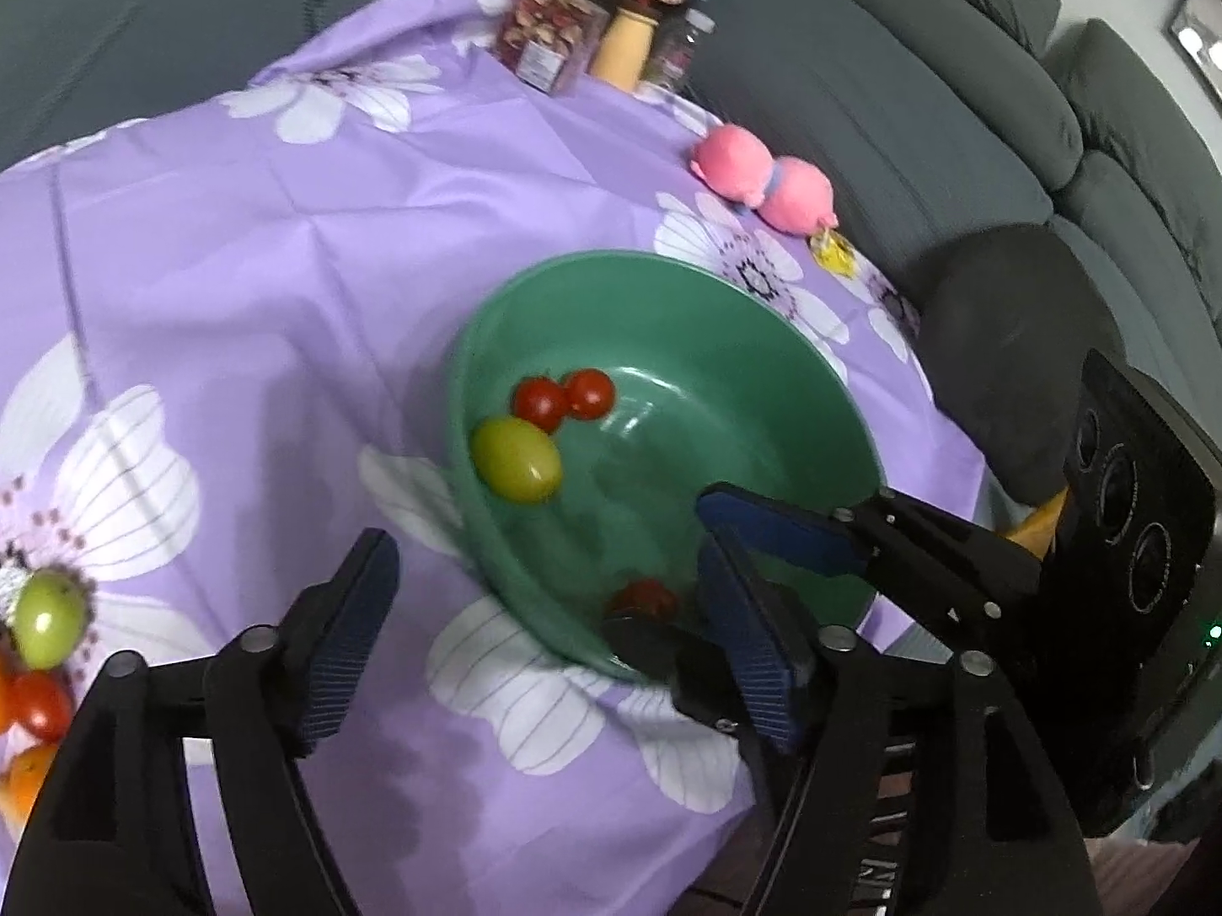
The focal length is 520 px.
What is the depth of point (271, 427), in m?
0.20
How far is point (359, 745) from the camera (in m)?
0.15
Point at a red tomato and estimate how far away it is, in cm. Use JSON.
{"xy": [539, 400], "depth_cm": 25.2}
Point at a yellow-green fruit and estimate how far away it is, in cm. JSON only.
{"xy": [516, 458], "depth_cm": 22.3}
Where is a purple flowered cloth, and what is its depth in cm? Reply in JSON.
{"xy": [165, 362], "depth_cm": 19.0}
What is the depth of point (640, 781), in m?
0.16
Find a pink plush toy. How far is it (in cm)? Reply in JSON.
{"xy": [788, 191], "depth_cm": 50.4}
